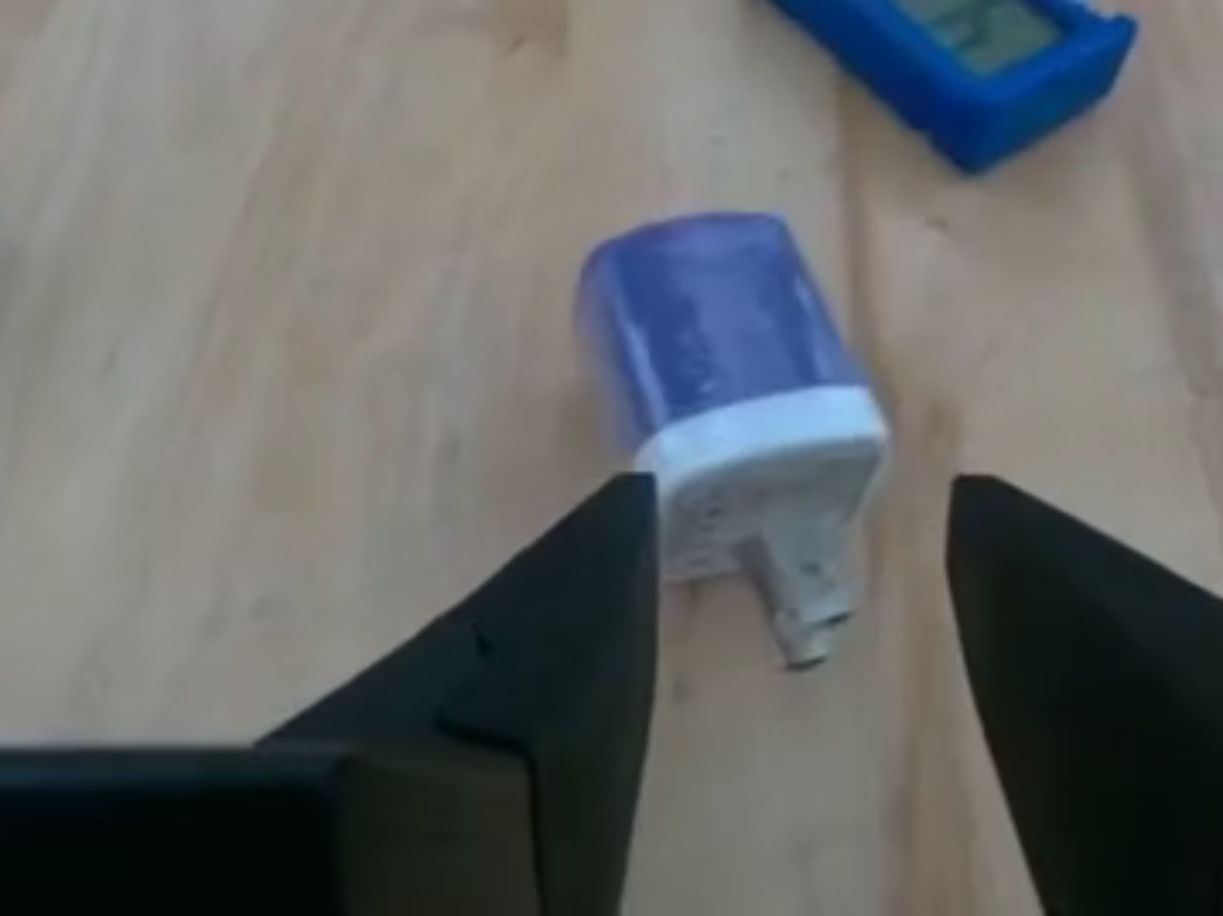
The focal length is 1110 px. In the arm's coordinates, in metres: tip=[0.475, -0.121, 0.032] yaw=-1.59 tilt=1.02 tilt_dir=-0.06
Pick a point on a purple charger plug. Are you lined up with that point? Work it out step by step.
Purple charger plug: at (732, 415)
Spot straight below the gripper: (769, 631)
Offset right in the image ~ -0.006 m
Offset up in the image ~ 0.013 m
Image right, in the arm's axes = (cos(yaw), sin(yaw)) = (cos(-1.59), sin(-1.59)) = (-0.019, -1.000)
Image up, in the arm's axes = (-sin(yaw), cos(yaw)) = (1.000, -0.019)
Move = offset right * image right + offset up * image up = -0.006 * (-0.019, -1.000) + 0.013 * (1.000, -0.019) = (0.013, 0.006) m
Target = tip + move = (0.475, -0.121) + (0.013, 0.006) = (0.488, -0.115) m
Length of the move = sqrt(0.013**2 + 0.006**2) = 0.014 m
Lined up (within 0.02 m)? 0.014 < 0.02, so yes
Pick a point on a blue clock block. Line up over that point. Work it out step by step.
Blue clock block: at (937, 5)
Spot straight below the gripper: (769, 631)
Offset right in the image ~ 0.030 m
Offset up in the image ~ 0.103 m
Image right, in the arm's axes = (cos(yaw), sin(yaw)) = (cos(-1.59), sin(-1.59)) = (-0.019, -1.000)
Image up, in the arm's axes = (-sin(yaw), cos(yaw)) = (1.000, -0.019)
Move = offset right * image right + offset up * image up = 0.030 * (-0.019, -1.000) + 0.103 * (1.000, -0.019) = (0.102, -0.032) m
Target = tip + move = (0.475, -0.121) + (0.102, -0.032) = (0.577, -0.153) m
Length of the move = sqrt(0.102**2 + (-0.032)**2) = 0.107 m
Already lined up (within 0.02 m)? 0.107 >= 0.02, so no
